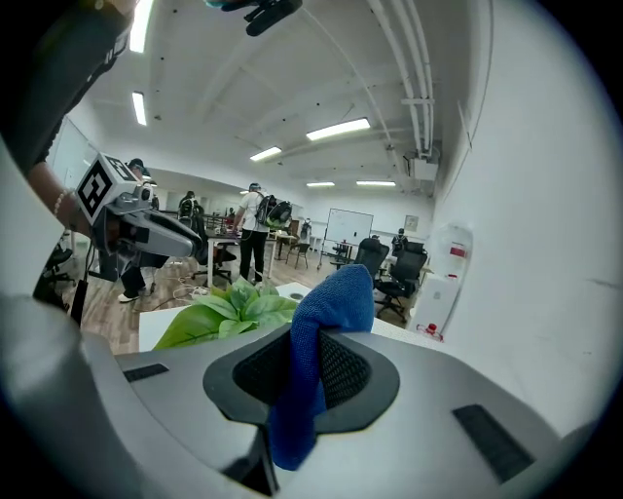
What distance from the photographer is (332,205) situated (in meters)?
5.54

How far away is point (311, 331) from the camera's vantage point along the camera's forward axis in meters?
0.08

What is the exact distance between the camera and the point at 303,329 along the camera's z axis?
8.5 centimetres

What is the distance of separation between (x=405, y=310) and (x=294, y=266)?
2.75 m

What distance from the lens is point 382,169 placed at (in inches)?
156.42

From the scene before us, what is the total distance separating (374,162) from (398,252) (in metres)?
3.02

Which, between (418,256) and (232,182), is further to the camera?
(232,182)

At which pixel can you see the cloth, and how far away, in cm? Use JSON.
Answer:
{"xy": [325, 312], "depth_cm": 8.4}

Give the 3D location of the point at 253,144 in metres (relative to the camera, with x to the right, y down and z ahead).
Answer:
(-1.783, -3.247, 3.899)

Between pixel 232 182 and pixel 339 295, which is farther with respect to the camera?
pixel 232 182

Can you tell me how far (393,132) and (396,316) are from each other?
3560mm

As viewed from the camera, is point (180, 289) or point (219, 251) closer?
point (180, 289)

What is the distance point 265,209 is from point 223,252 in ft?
2.98

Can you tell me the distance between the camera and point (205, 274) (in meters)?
2.18

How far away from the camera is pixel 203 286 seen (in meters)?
1.81

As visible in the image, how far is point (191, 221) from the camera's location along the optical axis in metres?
2.23

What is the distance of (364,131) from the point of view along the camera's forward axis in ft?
8.65

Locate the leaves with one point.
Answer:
[231,311]

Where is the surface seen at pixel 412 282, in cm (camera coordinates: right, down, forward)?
(136.2, 45.5, 171.5)
